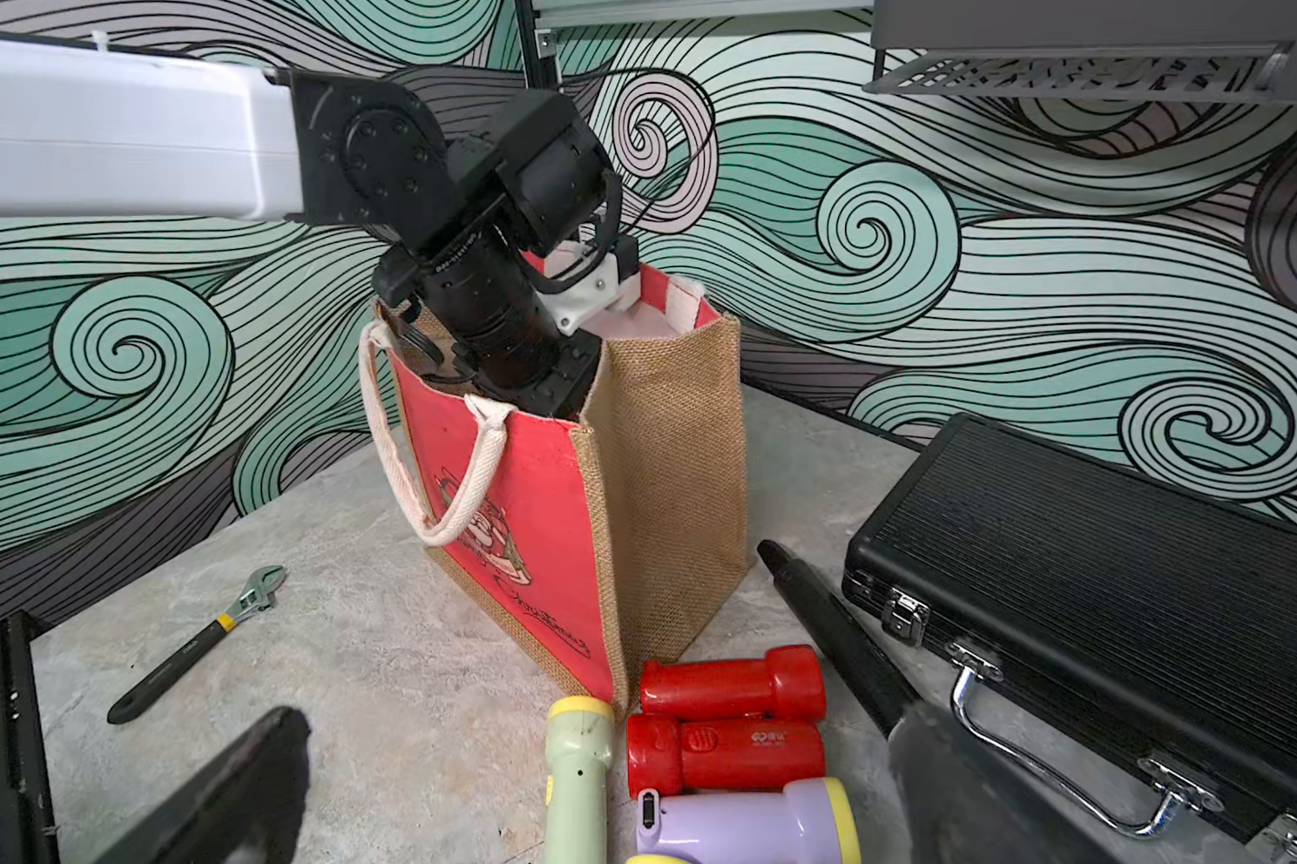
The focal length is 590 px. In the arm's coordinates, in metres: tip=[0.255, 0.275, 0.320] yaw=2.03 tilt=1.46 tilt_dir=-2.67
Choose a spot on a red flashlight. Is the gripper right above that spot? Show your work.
Red flashlight: at (726, 756)
Where the gripper would land: below the picture
Error right in the picture ≈ 0.058 m
Error up in the picture ≈ 0.146 m
Picture right, in the arm's axes = (cos(yaw), sin(yaw)) = (cos(2.03), sin(2.03)) = (-0.443, 0.896)
Picture up, in the arm's axes = (-sin(yaw), cos(yaw)) = (-0.896, -0.443)
Move = error right · picture right + error up · picture up = 0.058 · (-0.443, 0.896) + 0.146 · (-0.896, -0.443) = (-0.157, -0.013) m
Goal = tip + move = (0.255, 0.275) + (-0.157, -0.013) = (0.098, 0.262) m
Length of the move = √((-0.157)² + (-0.013)²) = 0.158 m
Lined up (within 0.02 m)? 0.158 ≥ 0.02, so no
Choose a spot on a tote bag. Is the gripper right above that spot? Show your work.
Tote bag: at (668, 469)
Where the gripper would land: below the picture
Error right in the picture ≈ 0.039 m
Error up in the picture ≈ 0.274 m
Picture right, in the arm's axes = (cos(yaw), sin(yaw)) = (cos(2.03), sin(2.03)) = (-0.443, 0.896)
Picture up, in the arm's axes = (-sin(yaw), cos(yaw)) = (-0.896, -0.443)
Move = error right · picture right + error up · picture up = 0.039 · (-0.443, 0.896) + 0.274 · (-0.896, -0.443) = (-0.263, -0.086) m
Goal = tip + move = (0.255, 0.275) + (-0.263, -0.086) = (-0.008, 0.189) m
Length of the move = √((-0.263)² + (-0.086)²) = 0.277 m
Lined up (within 0.02 m)? 0.277 ≥ 0.02, so no
